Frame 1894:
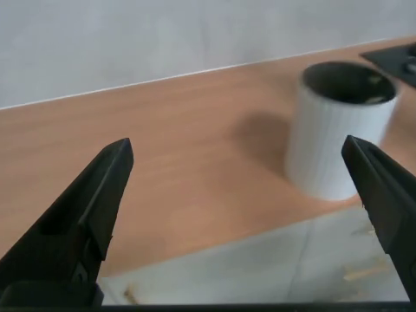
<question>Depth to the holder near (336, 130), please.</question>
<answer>approx. 40.2 centimeters</answer>
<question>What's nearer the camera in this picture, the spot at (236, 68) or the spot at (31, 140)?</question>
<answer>the spot at (31, 140)</answer>
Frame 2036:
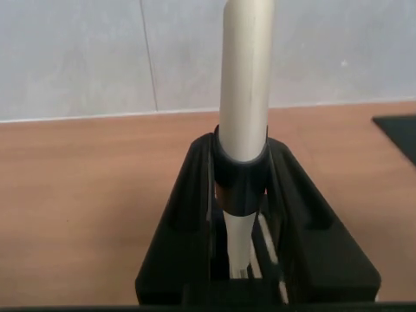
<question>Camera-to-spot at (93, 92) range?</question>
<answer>approx. 65.2 centimeters</answer>
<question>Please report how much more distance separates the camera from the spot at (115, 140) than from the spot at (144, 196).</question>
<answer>approx. 11.0 centimeters</answer>
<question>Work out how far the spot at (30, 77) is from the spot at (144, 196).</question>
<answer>approx. 39.0 centimeters</answer>
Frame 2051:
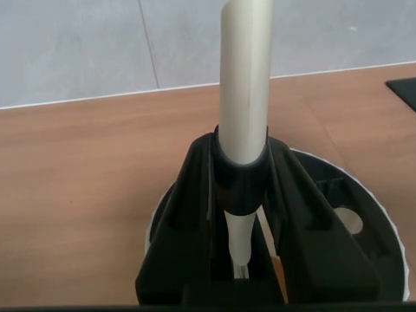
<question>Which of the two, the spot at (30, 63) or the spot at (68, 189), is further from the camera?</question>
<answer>the spot at (30, 63)</answer>
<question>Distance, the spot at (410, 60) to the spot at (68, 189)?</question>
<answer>approx. 84.6 centimeters</answer>
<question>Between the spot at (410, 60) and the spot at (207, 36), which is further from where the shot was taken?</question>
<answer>the spot at (410, 60)</answer>
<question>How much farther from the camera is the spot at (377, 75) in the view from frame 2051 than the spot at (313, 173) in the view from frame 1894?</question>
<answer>17.6 centimeters</answer>
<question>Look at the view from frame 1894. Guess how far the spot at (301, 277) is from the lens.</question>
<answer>approx. 80.6 centimeters</answer>
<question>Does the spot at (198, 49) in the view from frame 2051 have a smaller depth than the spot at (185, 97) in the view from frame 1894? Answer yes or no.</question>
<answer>yes</answer>
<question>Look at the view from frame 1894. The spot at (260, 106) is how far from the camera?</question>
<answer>approx. 74.0 centimeters</answer>
